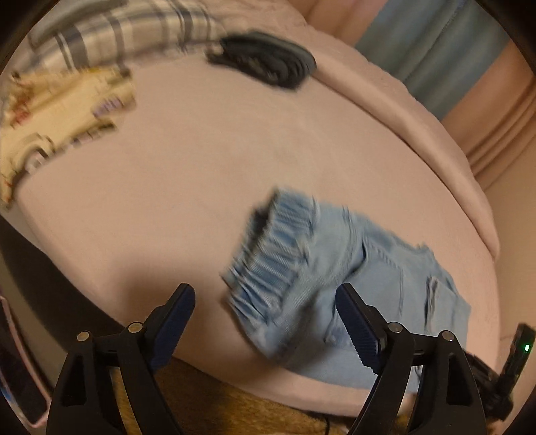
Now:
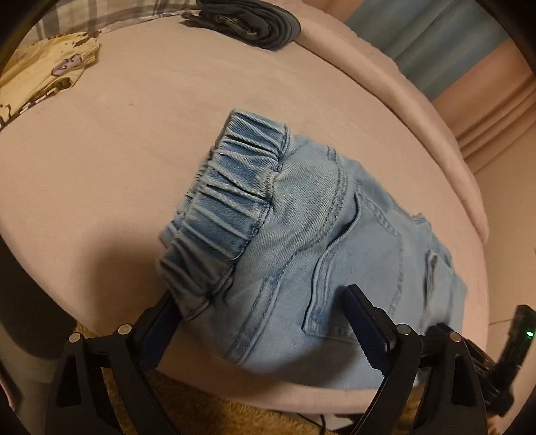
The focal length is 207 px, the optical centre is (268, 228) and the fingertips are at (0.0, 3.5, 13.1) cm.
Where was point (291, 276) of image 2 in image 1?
[319, 305]
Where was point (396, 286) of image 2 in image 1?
[398, 309]
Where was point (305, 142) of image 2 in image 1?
[326, 209]
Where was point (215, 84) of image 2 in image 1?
[246, 137]
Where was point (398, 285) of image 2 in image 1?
[399, 308]
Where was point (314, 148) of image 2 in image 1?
[333, 213]
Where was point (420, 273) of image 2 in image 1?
[421, 297]
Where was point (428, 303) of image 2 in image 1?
[428, 322]
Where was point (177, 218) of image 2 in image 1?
[236, 264]
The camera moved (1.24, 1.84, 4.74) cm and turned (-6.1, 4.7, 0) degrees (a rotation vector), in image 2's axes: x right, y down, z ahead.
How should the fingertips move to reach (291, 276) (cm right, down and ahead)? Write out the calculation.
Match in image 1: (319, 305)
Lens distortion: small
With the camera's turn undone = (319, 305) rotated by (6.1, -4.7, 0) degrees = (300, 280)
Disparity in x = 300 − 291 = 9 px, too small to triangulate
Depth by eye ≈ 10.2 cm
Right of the camera = (x − centre x) × depth / focal length = (291 − 268) × 10.2 / 207 = 1.1 cm
Down from the camera = (y − centre y) × depth / focal length = (276 − 228) × 10.2 / 207 = 2.4 cm
Offset = (right, down, depth) − fingertips = (1.1, 2.4, 10.2) − (0.0, 3.5, 13.1) = (1.1, -1.1, -2.9) cm
Is that point where the fingertips would close? maybe
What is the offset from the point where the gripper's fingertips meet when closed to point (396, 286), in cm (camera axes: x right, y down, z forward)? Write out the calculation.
Match in image 1: (398, 309)
Lens distortion: too large to triangulate
Depth by eye ≈ 14.9 cm
Right of the camera ≈ 11.0 cm
Down from the camera ≈ 5.0 cm
Offset = (right, down, depth) − fingertips = (11.0, 5.0, 14.9) − (0.0, 3.5, 13.1) = (11.0, 1.5, 1.8) cm
Is that point where the fingertips would close? no
